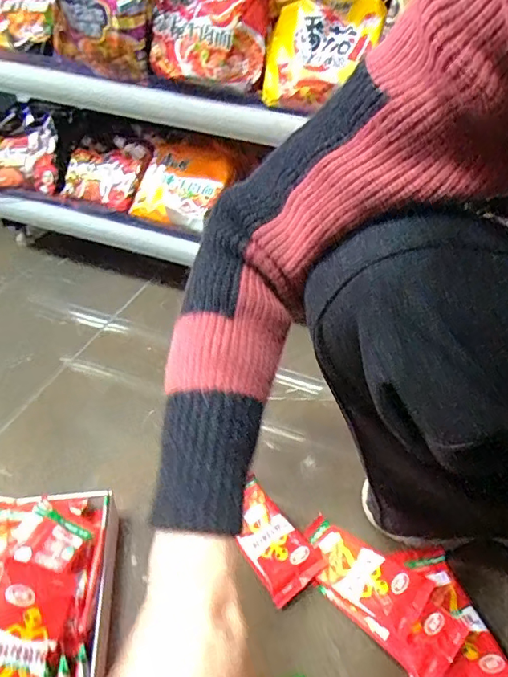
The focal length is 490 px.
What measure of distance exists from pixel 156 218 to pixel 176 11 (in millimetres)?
274

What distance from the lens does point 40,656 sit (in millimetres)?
370

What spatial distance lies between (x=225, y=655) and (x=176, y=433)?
11.4cm

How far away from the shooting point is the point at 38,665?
0.366 metres

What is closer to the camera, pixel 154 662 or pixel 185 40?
pixel 154 662

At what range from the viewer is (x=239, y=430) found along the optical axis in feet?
0.932

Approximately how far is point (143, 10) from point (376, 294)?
20.42 inches

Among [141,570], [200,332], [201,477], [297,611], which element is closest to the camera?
[201,477]

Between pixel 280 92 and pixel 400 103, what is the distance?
0.396m

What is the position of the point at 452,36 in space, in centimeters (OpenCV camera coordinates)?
(8.5, -13.0, 20.5)

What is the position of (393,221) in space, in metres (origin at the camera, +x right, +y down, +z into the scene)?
(0.074, -0.062, 0.255)

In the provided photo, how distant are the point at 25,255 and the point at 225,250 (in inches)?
27.62

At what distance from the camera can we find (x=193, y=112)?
613mm

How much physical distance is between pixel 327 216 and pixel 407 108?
0.066 meters

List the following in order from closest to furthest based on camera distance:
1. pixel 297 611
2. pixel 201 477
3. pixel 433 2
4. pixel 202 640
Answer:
1. pixel 433 2
2. pixel 202 640
3. pixel 201 477
4. pixel 297 611

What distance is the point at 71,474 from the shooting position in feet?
2.001

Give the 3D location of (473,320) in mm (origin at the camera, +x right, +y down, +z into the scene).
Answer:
(117, -10, 255)

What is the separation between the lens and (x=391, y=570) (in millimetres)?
476

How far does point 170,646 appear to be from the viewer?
235 millimetres

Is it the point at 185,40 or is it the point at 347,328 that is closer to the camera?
the point at 347,328

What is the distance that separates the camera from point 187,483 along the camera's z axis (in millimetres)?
270

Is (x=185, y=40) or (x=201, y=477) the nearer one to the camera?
(x=201, y=477)

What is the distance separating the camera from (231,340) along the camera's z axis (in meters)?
0.294
